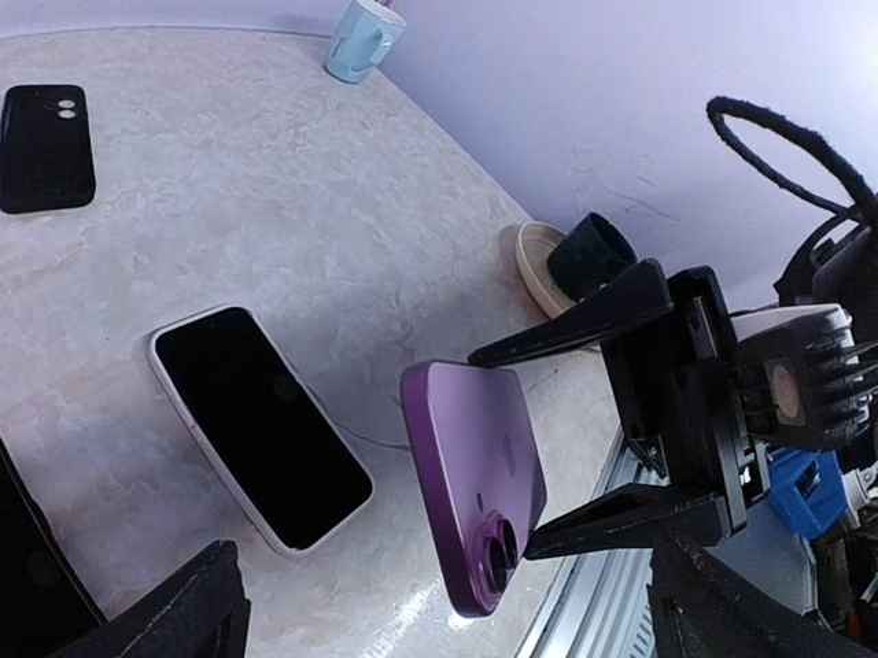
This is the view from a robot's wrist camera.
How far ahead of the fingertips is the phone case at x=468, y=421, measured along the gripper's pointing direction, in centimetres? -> 4.9 centimetres
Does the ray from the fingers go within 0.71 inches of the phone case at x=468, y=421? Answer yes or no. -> yes
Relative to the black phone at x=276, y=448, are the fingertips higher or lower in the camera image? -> lower
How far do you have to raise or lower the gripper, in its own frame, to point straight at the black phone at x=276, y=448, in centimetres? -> down: 8.3 centimetres
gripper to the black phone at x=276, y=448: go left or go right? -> left
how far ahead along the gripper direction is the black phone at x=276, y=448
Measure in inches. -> 5.3 inches
